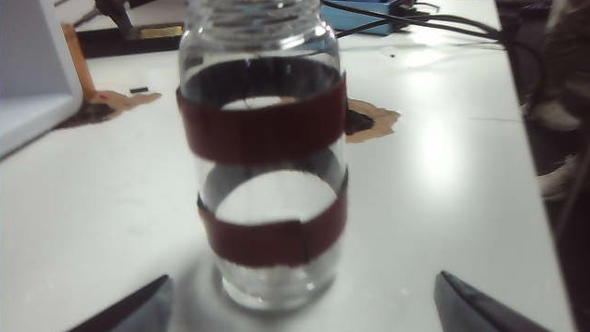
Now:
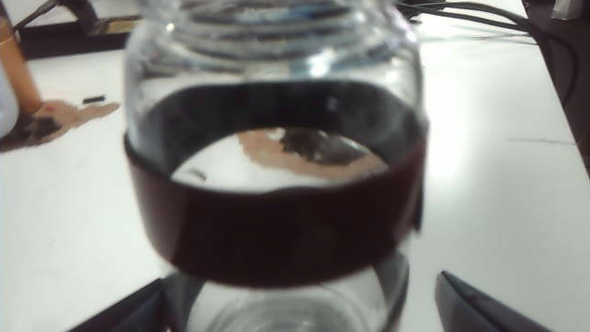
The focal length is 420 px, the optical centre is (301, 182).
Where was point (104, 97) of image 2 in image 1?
[147, 88]
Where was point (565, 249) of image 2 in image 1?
[502, 191]
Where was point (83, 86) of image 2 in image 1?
[128, 80]
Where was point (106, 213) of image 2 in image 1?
[161, 168]
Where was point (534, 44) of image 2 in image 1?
[503, 49]
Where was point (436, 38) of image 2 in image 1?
[421, 45]
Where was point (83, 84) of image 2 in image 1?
[127, 79]
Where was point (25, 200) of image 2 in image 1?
[97, 159]
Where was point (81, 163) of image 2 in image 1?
[136, 135]
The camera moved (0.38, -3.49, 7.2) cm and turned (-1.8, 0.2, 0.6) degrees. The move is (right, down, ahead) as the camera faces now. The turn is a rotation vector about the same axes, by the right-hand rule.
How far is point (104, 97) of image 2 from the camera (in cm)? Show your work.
Same point in image 1: (147, 88)
Lens distortion: small
Corrected for the turn = (147, 88) rotated by (1.8, -0.2, -0.6) degrees = (143, 76)
Shift in x = 143 - 104 = 39 px
Pixels from centre = 143 - 301 = -158 px
Depth = (focal length * move right - pixels from centre * move ahead) / shift = (420 * 0.38 - (-158) * 7.2) / 39 = (159.6 - (-1137.6)) / 39 = 1297.2 / 39 = 33.3 cm
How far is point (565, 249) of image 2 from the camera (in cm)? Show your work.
Same point in image 1: (502, 191)
Lens distortion: small
Corrected for the turn = (502, 191) rotated by (1.8, -0.2, -0.6) degrees = (500, 176)
Shift in y = 176 - 249 = -73 px
Pixels from centre = 176 - 182 = -6 px
Depth = (focal length * move down - pixels from centre * move ahead) / shift = (420 * (-3.49) - (-6) * 7.2) / (-73) = (-1465.8 - (-43.2)) / (-73) = -1422.6 / (-73) = 19.5 cm
